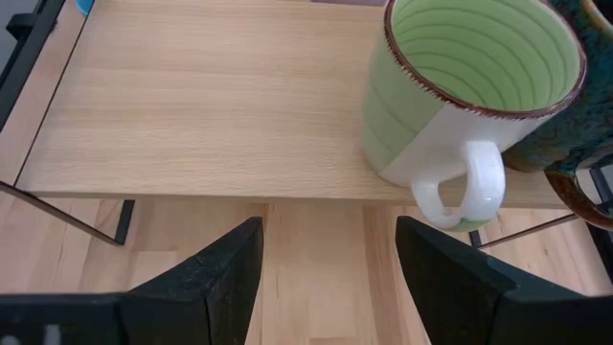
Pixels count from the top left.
[request] Side offset from my fingertips to the light green mug near (477, 73)? Tell me briefly.
[reply] Approximately 9.0 centimeters to the right.
[request] For the patterned mug near (567, 147), what's the left/right correction for the gripper? Tell me briefly.
[reply] I'd say 13.8 centimeters to the right.
[request] Quick one: depth of the patterned mug near (567, 147)? Tell me briefly.
[reply] I'd say 17.3 centimeters.
